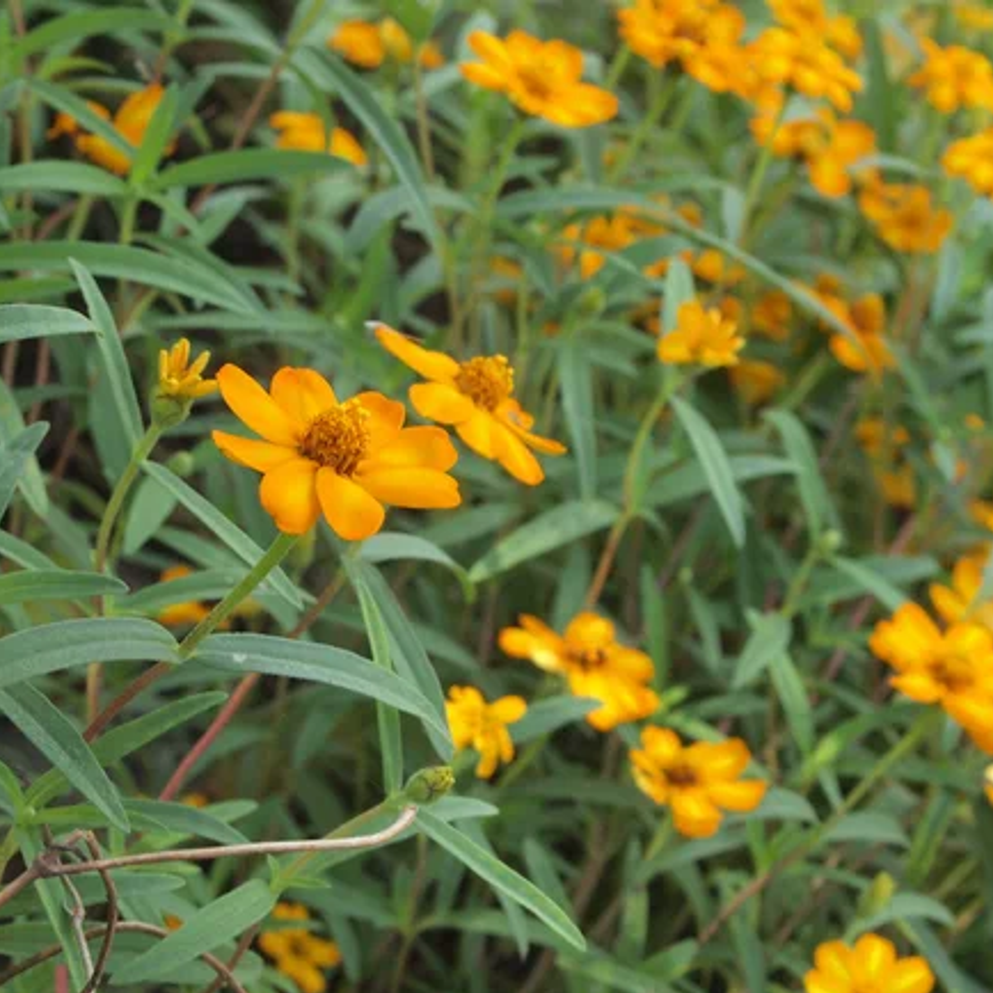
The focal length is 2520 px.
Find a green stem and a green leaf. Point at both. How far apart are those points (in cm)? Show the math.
Green stem: at (122, 495), depth ≈ 42.6 cm
Green leaf: at (319, 669), depth ≈ 41.7 cm
Gap across the image ≈ 4.5 cm
Depth gap = 42.6 - 41.7 = 0.9 cm
Total distance = √(gap across the image² + depth gap²) = √(4.5² + 0.9²) = 4.6 cm
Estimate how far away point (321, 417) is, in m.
0.40
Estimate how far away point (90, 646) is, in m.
0.41
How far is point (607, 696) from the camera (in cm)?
53.7
